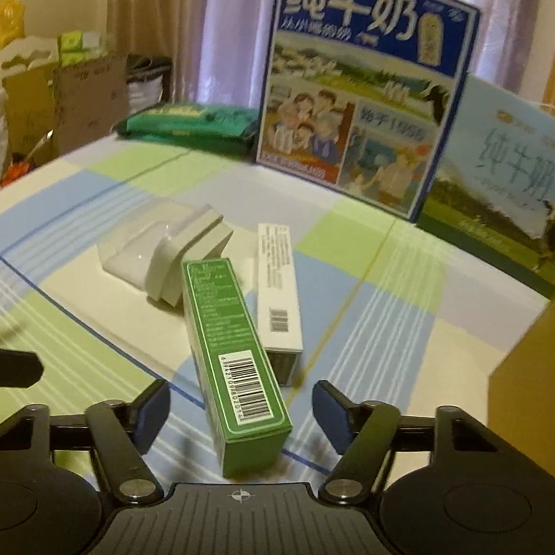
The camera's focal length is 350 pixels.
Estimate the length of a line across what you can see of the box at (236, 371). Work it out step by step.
Actual span: about 12.4 cm
Edge pixels: (208, 259), (261, 470)
Span in pixels = sqrt((261 - 208)^2 + (470 - 259)^2) = 218 px
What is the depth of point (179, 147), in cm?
46.4
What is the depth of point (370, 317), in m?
0.270
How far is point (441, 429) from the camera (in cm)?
7.5
